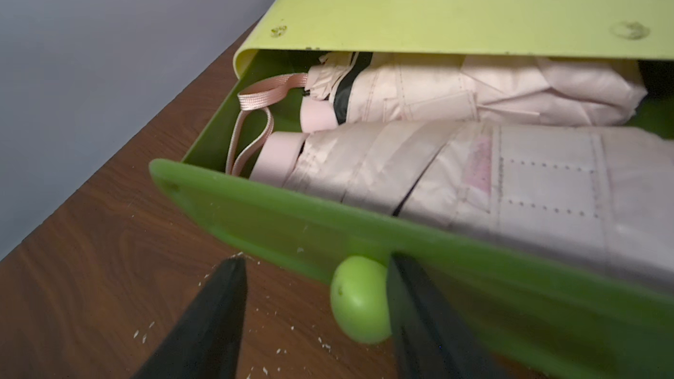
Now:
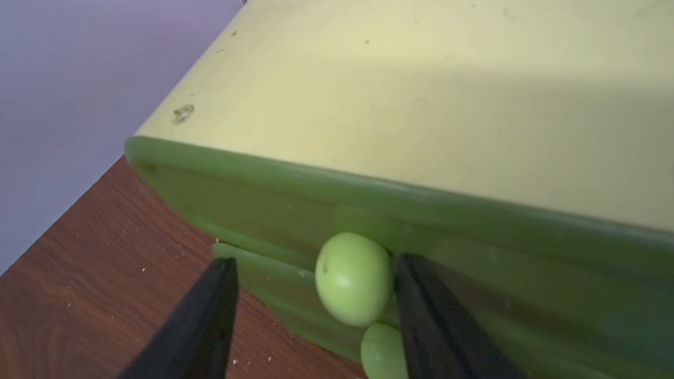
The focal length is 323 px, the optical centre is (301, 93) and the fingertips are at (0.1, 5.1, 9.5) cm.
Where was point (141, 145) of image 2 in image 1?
[249, 53]
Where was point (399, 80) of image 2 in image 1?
out of view
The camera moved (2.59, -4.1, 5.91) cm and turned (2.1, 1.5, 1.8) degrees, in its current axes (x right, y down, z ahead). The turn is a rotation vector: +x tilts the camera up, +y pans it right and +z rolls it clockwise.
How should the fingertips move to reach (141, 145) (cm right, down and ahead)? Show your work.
Same point in image 1: (249, 53)
Lens distortion: small
Without the rotation = (249, 53) rotated by (-2.1, -1.5, -1.8) degrees = (239, 67)
Shift in x = 239 - 141 = 98 px
Pixels from centre = 239 - 301 = -62 px
Depth = (focal length * move right - pixels from centre * move ahead) / shift = (323 * 2.59 - (-62) * 5.91) / 98 = (836.57 - (-366.42)) / 98 = 1202.99 / 98 = 12.3 cm
Right of the camera ~ -6.2 cm
Down from the camera ~ 1.8 cm
Offset = (right, down, depth) - fingertips = (-6.2, 1.8, 12.3) - (0.1, 5.1, 9.5) = (-6.3, -3.3, 2.8) cm
Is that point where the fingertips would close? no
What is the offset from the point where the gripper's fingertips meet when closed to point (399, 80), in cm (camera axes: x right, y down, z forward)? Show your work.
Same point in image 1: out of view, so can't triangulate
Depth by eye ~ 10.5 cm
Right of the camera = (x - centre x) * depth / focal length = (399 - 301) * 10.5 / 323 = 3.2 cm
Down from the camera = (y - centre y) * depth / focal length = (80 - 93) * 10.5 / 323 = -0.4 cm
Offset = (right, down, depth) - fingertips = (3.2, -0.4, 10.5) - (0.1, 5.1, 9.5) = (3.1, -5.5, 1.0) cm
Is that point where the fingertips would close? no
